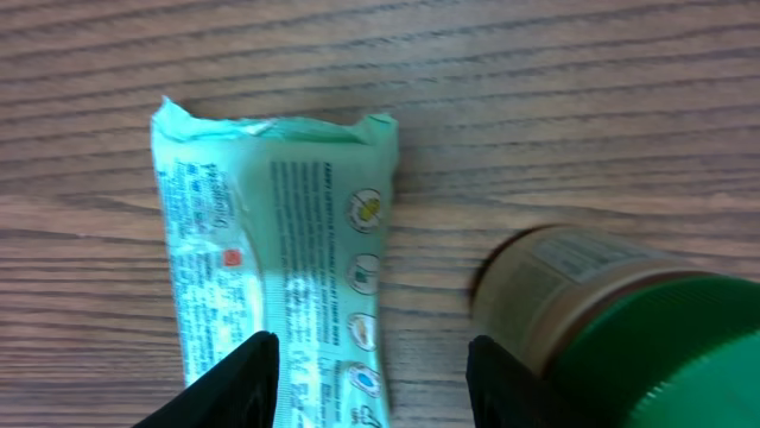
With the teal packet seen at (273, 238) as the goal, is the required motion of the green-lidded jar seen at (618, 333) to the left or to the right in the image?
Left
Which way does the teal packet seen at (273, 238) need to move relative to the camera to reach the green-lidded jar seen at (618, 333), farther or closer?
Closer
